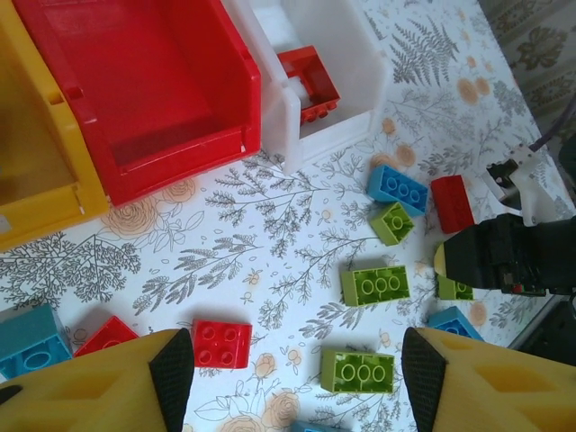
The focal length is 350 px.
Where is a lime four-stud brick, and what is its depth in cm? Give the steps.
Location: (357, 370)
Opposite edges: (356, 393), (358, 351)
Apparent size = sqrt((358 - 356)**2 + (393 - 351)**2) = 42 px
Real size ~ 3.5 cm
Depth = focal length * real size / apparent size = 350 * 3.5 / 42 = 29.2 cm
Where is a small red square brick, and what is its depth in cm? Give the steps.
Location: (222, 344)
Opposite edges: (219, 368), (222, 322)
Apparent size = sqrt((222 - 219)**2 + (368 - 322)**2) = 46 px
Real size ~ 3.2 cm
Depth = focal length * real size / apparent size = 350 * 3.2 / 46 = 24.3 cm
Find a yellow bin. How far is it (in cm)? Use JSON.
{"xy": [36, 153], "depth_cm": 24.0}
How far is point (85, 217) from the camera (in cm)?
22.1
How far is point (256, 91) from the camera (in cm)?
25.1
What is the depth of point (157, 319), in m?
0.26
